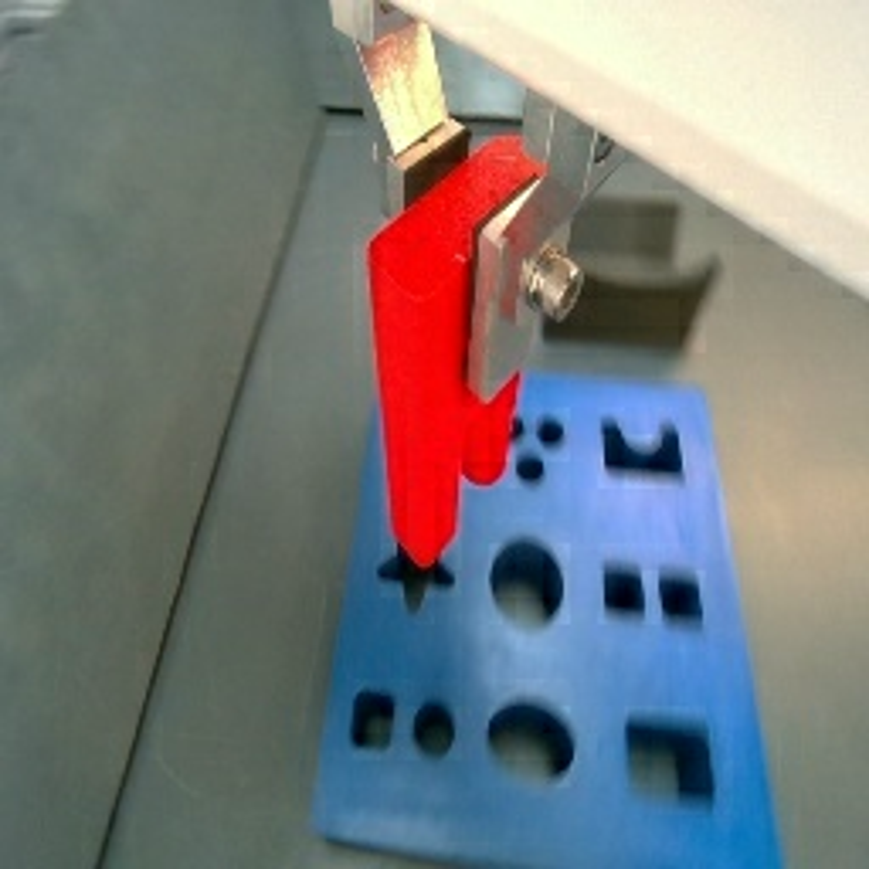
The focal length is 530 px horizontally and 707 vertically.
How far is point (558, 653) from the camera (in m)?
0.294
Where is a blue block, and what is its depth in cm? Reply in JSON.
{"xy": [571, 687], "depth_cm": 28.7}
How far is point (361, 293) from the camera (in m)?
0.482
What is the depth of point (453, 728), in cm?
28.8
